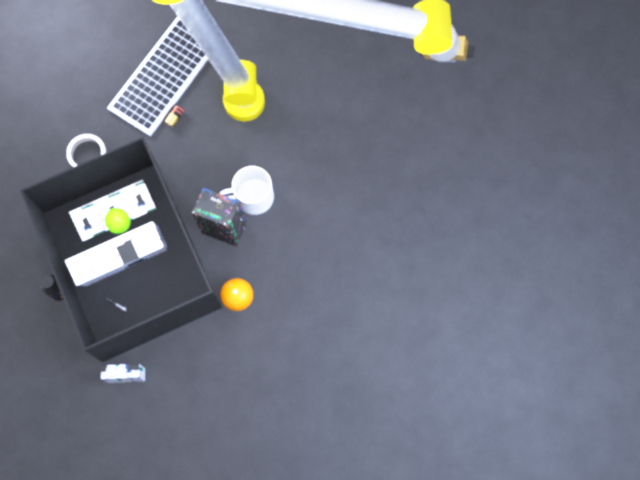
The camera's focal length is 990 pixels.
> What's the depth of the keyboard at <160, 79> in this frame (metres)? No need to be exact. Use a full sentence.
Along the camera's viewing axis, the keyboard at <160, 79> is 2.4m out.
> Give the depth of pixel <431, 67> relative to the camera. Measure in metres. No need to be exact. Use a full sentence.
The z-distance from the camera to pixel <431, 67> is 2.5m.
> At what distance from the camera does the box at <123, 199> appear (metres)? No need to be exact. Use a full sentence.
From the viewpoint of this photo, the box at <123, 199> is 2.3m away.
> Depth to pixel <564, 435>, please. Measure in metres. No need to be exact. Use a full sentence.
Pixel <564, 435> has a depth from the camera of 2.2m.
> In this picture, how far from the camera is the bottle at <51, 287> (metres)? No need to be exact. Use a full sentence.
From where the picture was taken, the bottle at <51, 287> is about 2.2m away.
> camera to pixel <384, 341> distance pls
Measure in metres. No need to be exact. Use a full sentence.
The distance between the lens and pixel <384, 341> is 2.3m.
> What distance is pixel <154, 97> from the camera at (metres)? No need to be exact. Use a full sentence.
The scene depth at pixel <154, 97> is 2.4m.
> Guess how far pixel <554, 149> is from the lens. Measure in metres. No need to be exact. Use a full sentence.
In camera coordinates, pixel <554, 149> has a depth of 2.4m.
